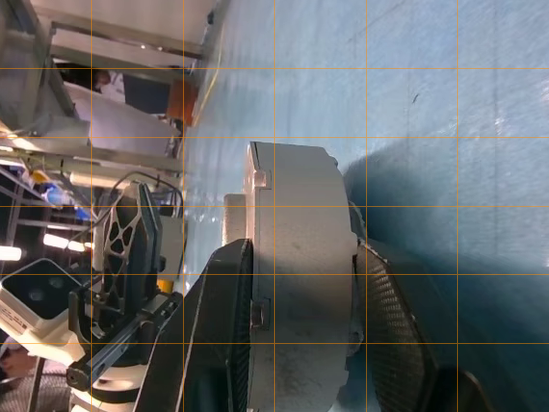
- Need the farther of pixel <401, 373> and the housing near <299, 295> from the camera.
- the housing near <299, 295>
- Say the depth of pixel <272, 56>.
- 294 millimetres
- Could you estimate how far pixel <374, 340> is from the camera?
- 81 millimetres
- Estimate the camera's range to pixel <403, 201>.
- 115 millimetres
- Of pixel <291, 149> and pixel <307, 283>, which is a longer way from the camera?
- pixel <291, 149>
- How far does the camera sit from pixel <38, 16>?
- 804 millimetres
